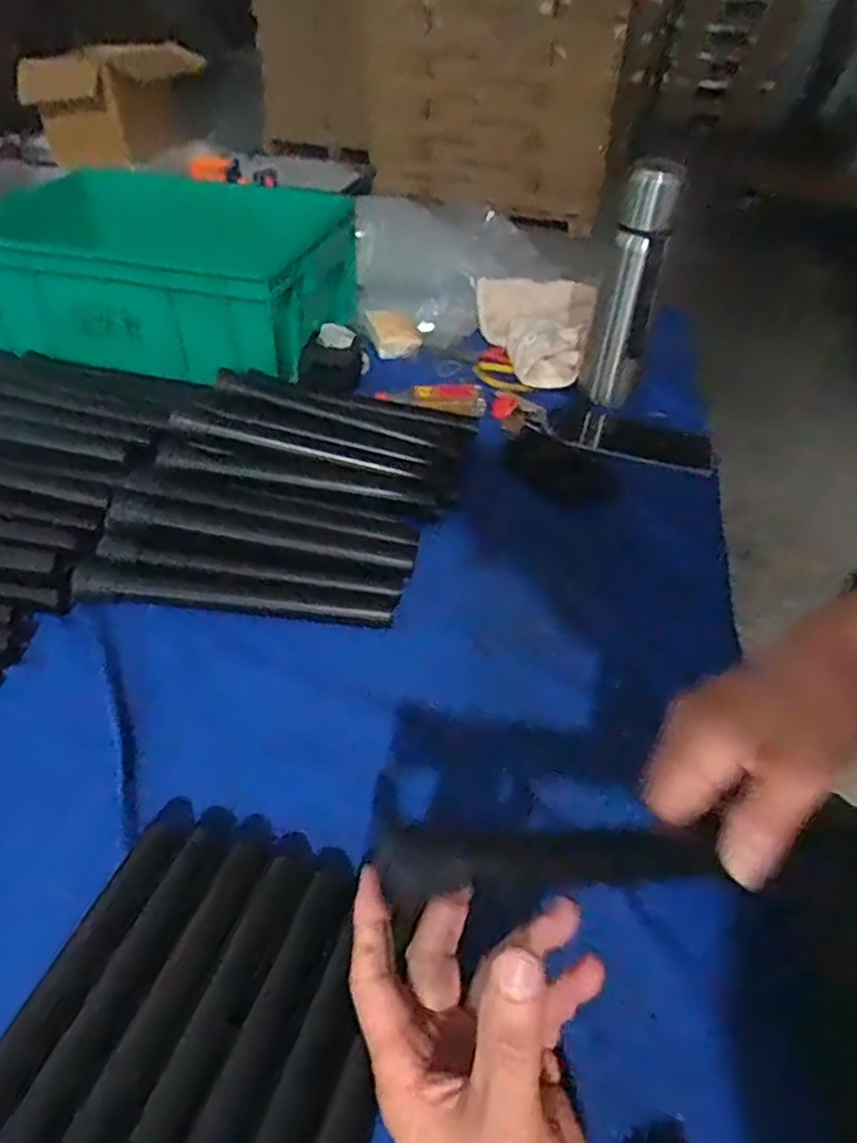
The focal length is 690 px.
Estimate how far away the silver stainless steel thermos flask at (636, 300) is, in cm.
75.1
